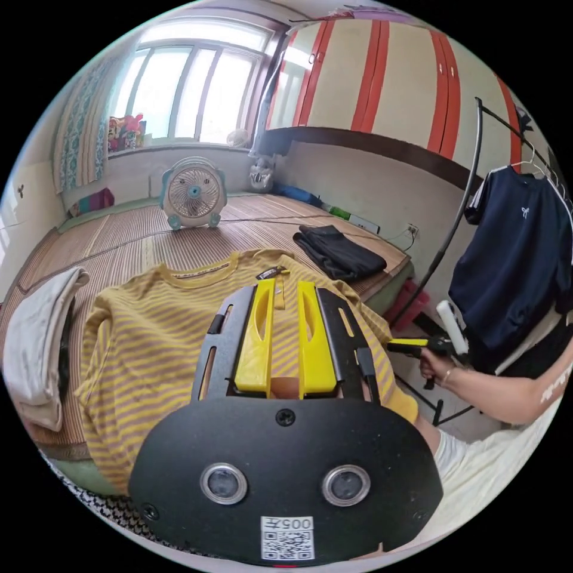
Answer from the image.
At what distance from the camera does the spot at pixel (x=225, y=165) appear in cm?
165 cm
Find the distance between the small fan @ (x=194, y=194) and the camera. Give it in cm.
71 cm
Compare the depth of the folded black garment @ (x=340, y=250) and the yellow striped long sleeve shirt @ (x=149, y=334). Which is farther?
The folded black garment
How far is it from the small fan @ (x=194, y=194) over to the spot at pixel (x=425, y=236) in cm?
187 cm
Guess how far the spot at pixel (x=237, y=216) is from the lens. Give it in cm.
105 cm
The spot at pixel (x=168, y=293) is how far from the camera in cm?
42 cm
